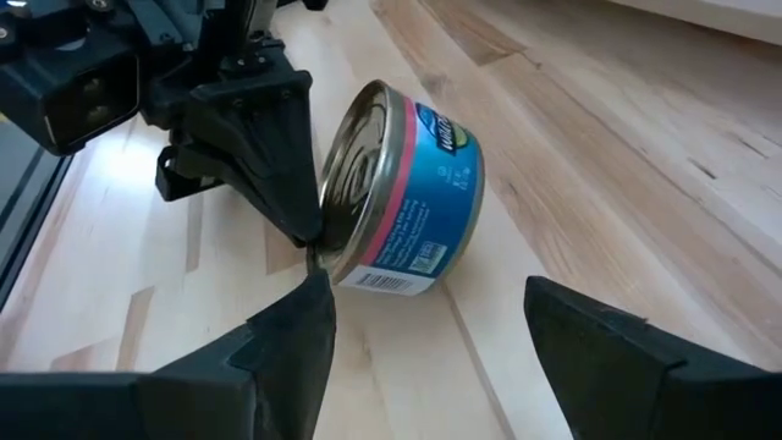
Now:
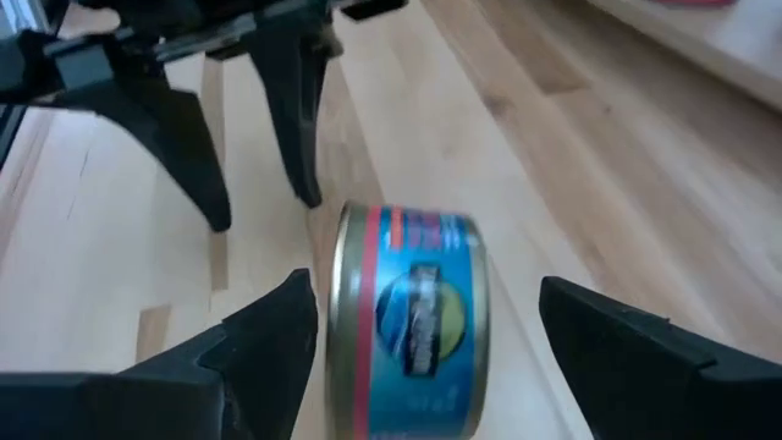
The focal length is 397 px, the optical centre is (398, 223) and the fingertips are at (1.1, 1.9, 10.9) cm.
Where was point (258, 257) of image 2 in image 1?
[223, 242]
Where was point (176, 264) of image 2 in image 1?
[161, 257]
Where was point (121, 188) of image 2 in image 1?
[128, 208]
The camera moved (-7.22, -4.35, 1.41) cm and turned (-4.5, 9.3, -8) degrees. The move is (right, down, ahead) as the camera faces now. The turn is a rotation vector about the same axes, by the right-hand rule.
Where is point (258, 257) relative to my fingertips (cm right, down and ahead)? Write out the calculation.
In image 1: (223, 242)
Lens distortion: small
Without the rotation = (223, 242) rotated by (4.5, -9.3, 8) degrees = (140, 179)
Shift in x = 140 - 258 = -118 px
Pixels from centre = 140 - 398 = -258 px
Depth = (focal length × move right - pixels from centre × move ahead) / shift = (397 × (-7.22) - (-258) × 1.41) / (-118) = (-2866.34 - (-363.78)) / (-118) = -2502.56 / (-118) = 21.2 cm
Right of the camera = (x - centre x) × depth / focal length = (258 - 398) × 21.2 / 397 = -7.5 cm
Down from the camera = (y - centre y) × depth / focal length = (257 - 223) × 21.2 / 397 = 1.8 cm
Offset = (right, down, depth) - fingertips = (-7.5, 1.8, 21.2) - (1.1, 1.9, 10.9) = (-8.6, -0.1, 10.3) cm
Between the fingers? no
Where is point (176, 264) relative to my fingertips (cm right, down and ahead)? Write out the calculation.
In image 1: (161, 257)
Lens distortion: small
Without the rotation = (161, 257) rotated by (4.5, -9.3, 8) degrees = (63, 186)
Shift in x = 63 - 176 = -113 px
Pixels from centre = 63 - 398 = -335 px
Depth = (focal length × move right - pixels from centre × move ahead) / shift = (397 × (-7.22) - (-335) × 1.41) / (-113) = (-2866.34 - (-472.35)) / (-113) = -2393.99 / (-113) = 21.2 cm
Right of the camera = (x - centre x) × depth / focal length = (176 - 398) × 21.2 / 397 = -11.9 cm
Down from the camera = (y - centre y) × depth / focal length = (264 - 223) × 21.2 / 397 = 2.2 cm
Offset = (right, down, depth) - fingertips = (-11.9, 2.2, 21.2) - (1.1, 1.9, 10.9) = (-13.0, 0.3, 10.3) cm
Between the fingers? no
